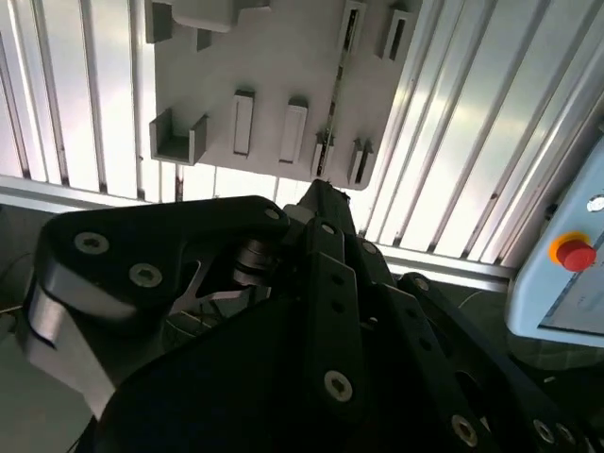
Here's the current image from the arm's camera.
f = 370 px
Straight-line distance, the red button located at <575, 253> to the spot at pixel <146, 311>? About 0.390 meters.
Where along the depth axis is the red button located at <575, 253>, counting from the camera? Roughly 0.339 meters.
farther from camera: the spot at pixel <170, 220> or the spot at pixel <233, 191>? It would be the spot at pixel <233, 191>.
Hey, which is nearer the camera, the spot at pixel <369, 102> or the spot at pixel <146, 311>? That would be the spot at pixel <146, 311>.
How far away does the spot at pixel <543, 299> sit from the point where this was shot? I'd estimate 0.394 meters.
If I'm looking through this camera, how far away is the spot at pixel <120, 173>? Somewhere near 0.380 meters.
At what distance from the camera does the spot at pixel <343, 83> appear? Somewhere near 0.317 meters.
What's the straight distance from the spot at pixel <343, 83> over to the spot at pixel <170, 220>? I get 0.266 meters.
